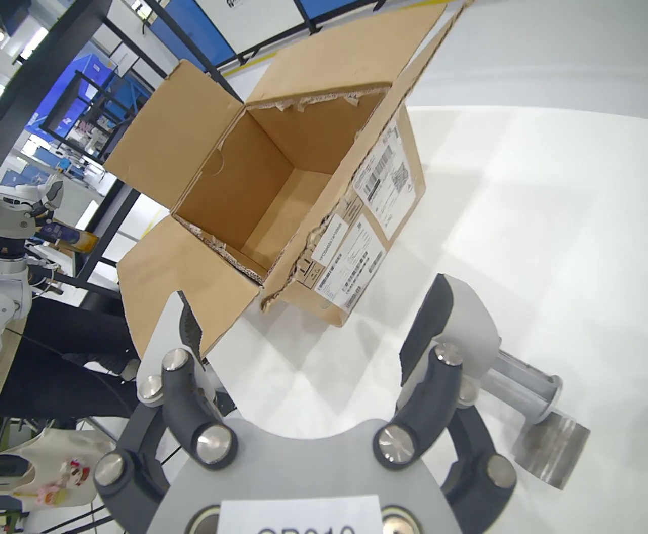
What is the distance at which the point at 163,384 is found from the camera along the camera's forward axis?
7.5 cm

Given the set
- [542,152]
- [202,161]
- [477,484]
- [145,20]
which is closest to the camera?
[477,484]

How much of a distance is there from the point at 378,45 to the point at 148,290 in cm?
38.9

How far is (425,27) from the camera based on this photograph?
0.763ft

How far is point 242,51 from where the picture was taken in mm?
2710

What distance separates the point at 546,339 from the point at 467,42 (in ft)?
5.900

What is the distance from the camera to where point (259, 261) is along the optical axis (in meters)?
0.471

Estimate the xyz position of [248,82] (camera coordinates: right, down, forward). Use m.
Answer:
(-0.690, -1.923, 2.432)

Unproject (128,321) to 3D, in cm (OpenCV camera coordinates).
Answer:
(-19.8, 5.7, 25.8)

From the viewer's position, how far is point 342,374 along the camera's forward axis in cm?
31.6

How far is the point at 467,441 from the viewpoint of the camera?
75 mm

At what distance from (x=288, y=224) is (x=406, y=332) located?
0.287 m

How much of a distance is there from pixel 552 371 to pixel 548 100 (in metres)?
1.274

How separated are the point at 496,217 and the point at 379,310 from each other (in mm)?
179

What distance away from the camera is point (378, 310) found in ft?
1.049

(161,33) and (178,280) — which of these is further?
(161,33)

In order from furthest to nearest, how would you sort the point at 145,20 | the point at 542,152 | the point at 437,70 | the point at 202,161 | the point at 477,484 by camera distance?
the point at 145,20 → the point at 437,70 → the point at 202,161 → the point at 542,152 → the point at 477,484

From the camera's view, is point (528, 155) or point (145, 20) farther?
point (145, 20)

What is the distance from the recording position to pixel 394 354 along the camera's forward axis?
29.1cm

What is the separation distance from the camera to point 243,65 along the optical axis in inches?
111.12

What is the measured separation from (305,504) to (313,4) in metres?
3.096

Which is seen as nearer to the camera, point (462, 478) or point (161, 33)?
point (462, 478)

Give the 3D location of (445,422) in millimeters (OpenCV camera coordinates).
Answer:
(35, 41, 64)
